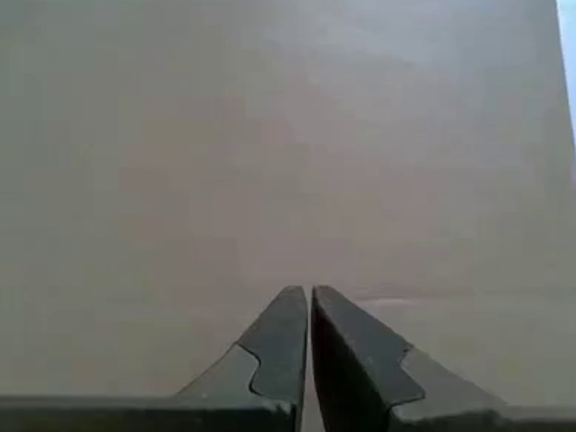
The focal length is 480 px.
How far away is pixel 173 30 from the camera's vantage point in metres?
0.183

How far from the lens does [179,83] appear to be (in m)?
0.172

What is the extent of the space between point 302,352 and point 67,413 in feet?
0.139

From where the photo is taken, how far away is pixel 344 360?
3.01 inches

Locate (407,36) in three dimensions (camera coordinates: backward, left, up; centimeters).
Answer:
(-18.8, -4.6, 6.9)

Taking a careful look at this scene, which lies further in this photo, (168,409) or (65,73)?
(65,73)

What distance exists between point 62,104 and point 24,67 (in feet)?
0.080

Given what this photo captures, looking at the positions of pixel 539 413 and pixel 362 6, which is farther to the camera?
pixel 362 6

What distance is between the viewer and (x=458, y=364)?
14.0 cm

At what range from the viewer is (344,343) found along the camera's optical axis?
0.075 metres

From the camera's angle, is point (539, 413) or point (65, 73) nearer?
point (539, 413)

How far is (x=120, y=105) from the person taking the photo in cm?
16.6

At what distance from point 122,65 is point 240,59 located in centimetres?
4.4

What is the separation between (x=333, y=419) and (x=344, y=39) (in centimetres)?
14.4

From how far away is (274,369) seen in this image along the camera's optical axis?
6.5cm

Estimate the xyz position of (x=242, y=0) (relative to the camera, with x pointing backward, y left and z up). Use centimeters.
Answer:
(-19.1, 1.9, 8.6)

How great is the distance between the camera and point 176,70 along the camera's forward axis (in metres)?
0.175

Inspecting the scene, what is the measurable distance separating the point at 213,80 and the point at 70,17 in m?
0.066

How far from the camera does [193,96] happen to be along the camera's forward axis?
17.0 centimetres

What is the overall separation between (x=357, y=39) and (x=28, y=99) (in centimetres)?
12.3

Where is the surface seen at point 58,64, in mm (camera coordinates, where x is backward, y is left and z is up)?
(-173, 85, 56)
